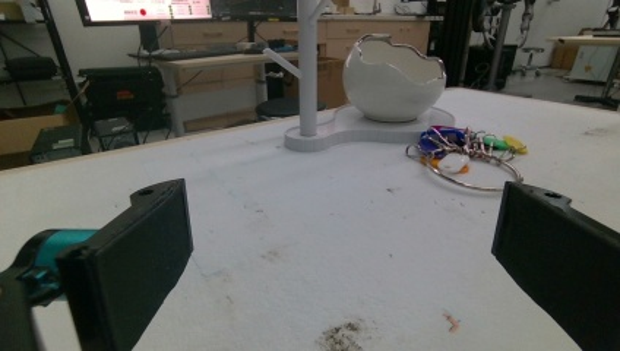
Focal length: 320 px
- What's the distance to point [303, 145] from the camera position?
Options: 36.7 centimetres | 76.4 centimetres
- 36.7 centimetres
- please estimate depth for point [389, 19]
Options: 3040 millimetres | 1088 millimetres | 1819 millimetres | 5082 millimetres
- 3040 millimetres
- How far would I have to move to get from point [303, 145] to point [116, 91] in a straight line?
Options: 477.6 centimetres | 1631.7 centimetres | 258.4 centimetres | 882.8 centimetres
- 258.4 centimetres
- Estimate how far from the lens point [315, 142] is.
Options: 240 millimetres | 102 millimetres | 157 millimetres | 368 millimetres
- 368 millimetres
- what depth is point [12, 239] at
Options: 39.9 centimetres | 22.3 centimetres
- 22.3 centimetres
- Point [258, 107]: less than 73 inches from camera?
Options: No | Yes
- Yes
